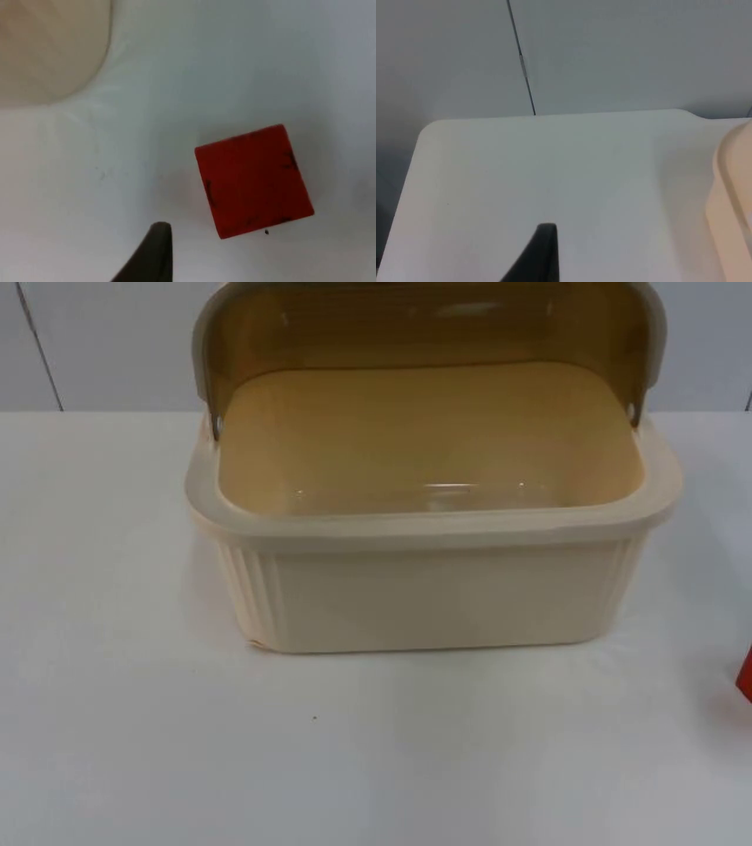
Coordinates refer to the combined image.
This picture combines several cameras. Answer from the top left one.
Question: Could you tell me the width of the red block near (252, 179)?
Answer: ~4.9 centimetres.

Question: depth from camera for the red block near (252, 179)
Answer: ~18.3 centimetres.

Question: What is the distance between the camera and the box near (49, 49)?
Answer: ~19.2 centimetres.

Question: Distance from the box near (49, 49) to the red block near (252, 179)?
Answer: ~12.7 centimetres.

